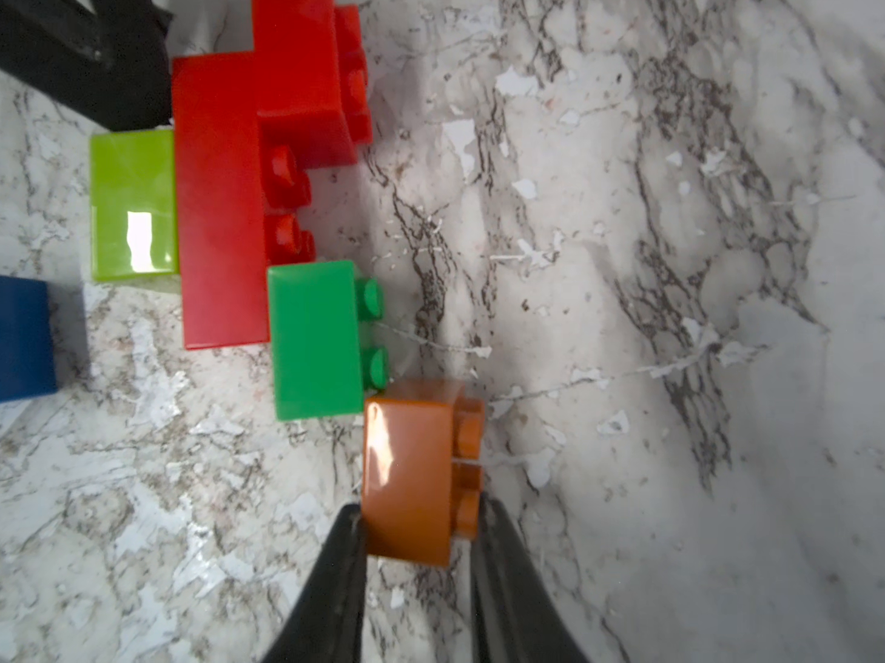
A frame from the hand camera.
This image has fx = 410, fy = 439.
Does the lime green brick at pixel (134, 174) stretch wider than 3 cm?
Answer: No
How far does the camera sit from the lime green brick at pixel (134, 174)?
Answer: About 9.1 cm
